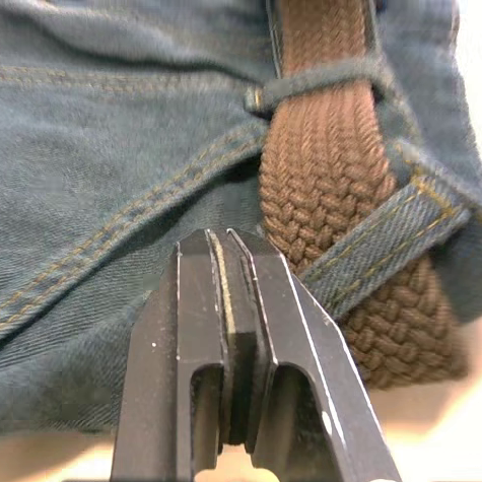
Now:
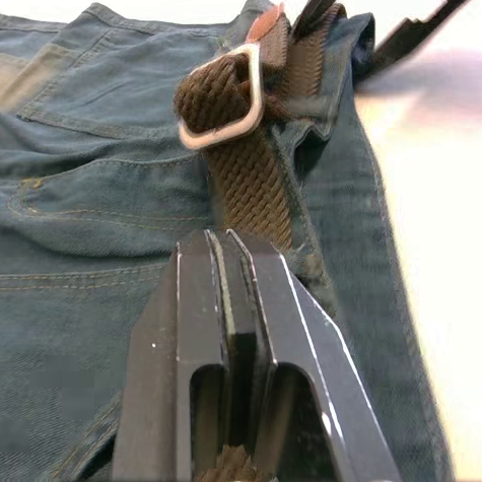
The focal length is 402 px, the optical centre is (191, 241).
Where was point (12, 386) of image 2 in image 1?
[18, 172]
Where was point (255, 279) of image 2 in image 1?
on the gripper
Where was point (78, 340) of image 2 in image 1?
[104, 136]
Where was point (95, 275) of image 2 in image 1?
[126, 78]
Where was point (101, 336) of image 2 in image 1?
[133, 135]
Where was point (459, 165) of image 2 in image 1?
out of view
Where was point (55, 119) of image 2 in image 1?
out of view
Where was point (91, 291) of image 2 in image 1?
[121, 93]
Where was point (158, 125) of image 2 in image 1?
out of view
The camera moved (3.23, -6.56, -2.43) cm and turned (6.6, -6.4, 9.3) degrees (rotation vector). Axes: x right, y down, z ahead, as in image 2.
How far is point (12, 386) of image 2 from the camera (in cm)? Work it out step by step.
Match in image 1: (18, 172)
Lens distortion: small
Without the rotation = (18, 172) rotated by (-6.6, 6.4, -9.3) degrees = (65, 244)
Parallax in y = 244 - 386 = -142 px
Pixels from centre = 244 - 241 = 3 px
Depth = (focal length · move down - pixels from centre · move ahead) / parallax = (402 · (-6.56) - 3 · (-2.43)) / (-142) = (-2637.12 - (-7.29)) / (-142) = -2629.83 / (-142) = 18.5 cm
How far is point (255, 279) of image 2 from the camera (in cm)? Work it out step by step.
Match in image 1: it moves with the camera, so can't triangulate
Estimated depth ≈ 6.8 cm
